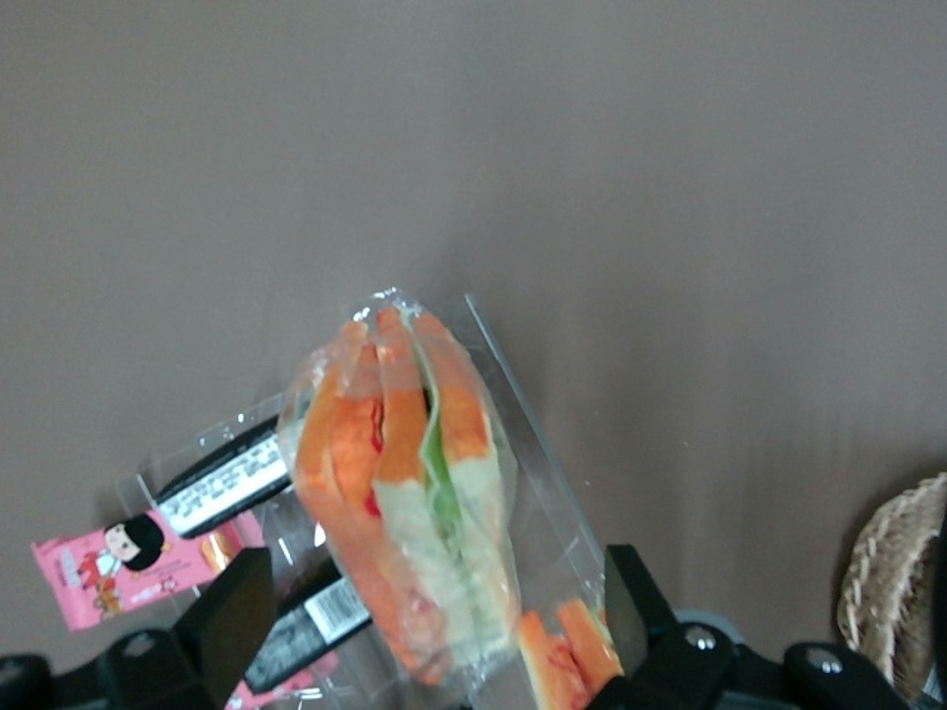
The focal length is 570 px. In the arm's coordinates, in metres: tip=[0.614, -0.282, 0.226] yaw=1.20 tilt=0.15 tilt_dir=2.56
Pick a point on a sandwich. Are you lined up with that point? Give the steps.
Sandwich: at (406, 502)
Going straight down, the gripper lands at: (445, 544)
Gap right in the picture ≈ -0.009 m
Gap up in the picture ≈ 0.015 m
Picture right, in the arm's axes = (cos(yaw), sin(yaw)) = (cos(1.20), sin(1.20)) = (0.362, 0.932)
Picture up, in the arm's axes = (-sin(yaw), cos(yaw)) = (-0.932, 0.362)
Move = gap right * picture right + gap up * picture up = -0.009 * (0.362, 0.932) + 0.015 * (-0.932, 0.362) = (-0.017, -0.003) m
Goal = tip + move = (0.614, -0.282) + (-0.017, -0.003) = (0.597, -0.285) m
Length of the move = sqrt((-0.017)^2 + (-0.003)^2) = 0.017 m
Lined up (within 0.02 m)? 0.017 < 0.02, so yes
